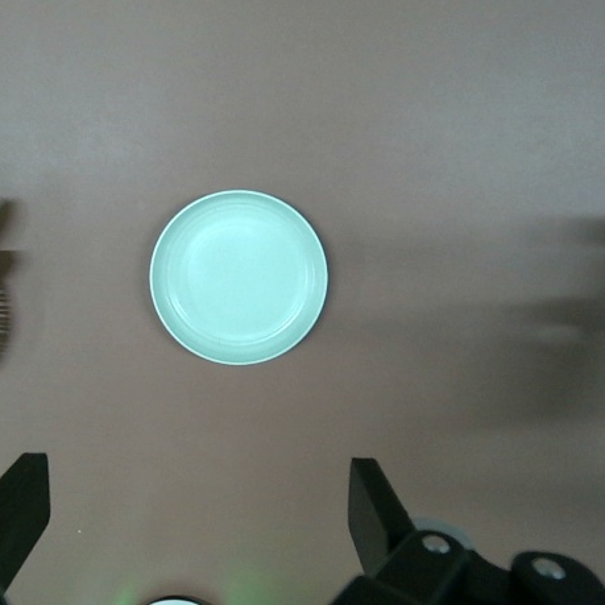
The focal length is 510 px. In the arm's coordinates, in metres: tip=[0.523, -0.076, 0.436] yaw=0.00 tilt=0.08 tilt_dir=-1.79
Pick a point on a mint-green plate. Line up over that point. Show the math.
Mint-green plate: at (237, 274)
Going straight down, the gripper lands at: (230, 284)
Gap right in the picture ≈ 0.009 m
Gap up in the picture ≈ 0.011 m
Picture right, in the arm's axes = (cos(yaw), sin(yaw)) = (cos(0.00), sin(0.00)) = (1.000, 0.000)
Picture up, in the arm's axes = (-sin(yaw), cos(yaw)) = (0.000, 1.000)
Move = gap right × picture right + gap up × picture up = 0.009 × (1.000, 0.000) + 0.011 × (0.000, 1.000) = (0.009, 0.011) m
Target = tip + move = (0.523, -0.076) + (0.009, 0.011) = (0.532, -0.065) m
Distance to move = √(0.009² + 0.011²) = 0.014 m
Lined up to begin with (within 0.02 m)? 0.014 < 0.02, so yes
